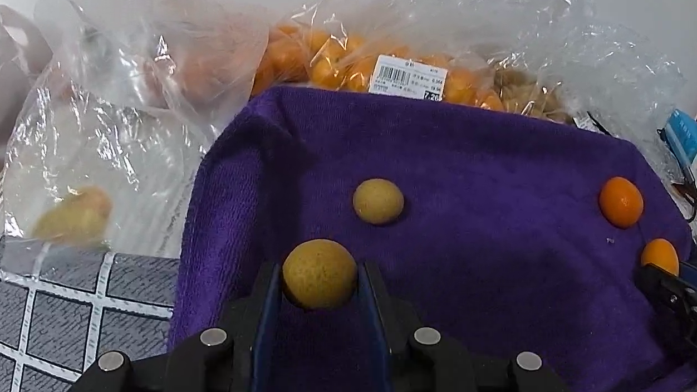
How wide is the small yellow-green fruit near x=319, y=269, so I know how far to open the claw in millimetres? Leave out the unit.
25
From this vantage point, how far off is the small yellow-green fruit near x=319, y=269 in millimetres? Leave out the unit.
109
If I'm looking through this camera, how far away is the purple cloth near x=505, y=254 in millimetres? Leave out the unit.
166
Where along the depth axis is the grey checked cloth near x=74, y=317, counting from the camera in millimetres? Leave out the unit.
121
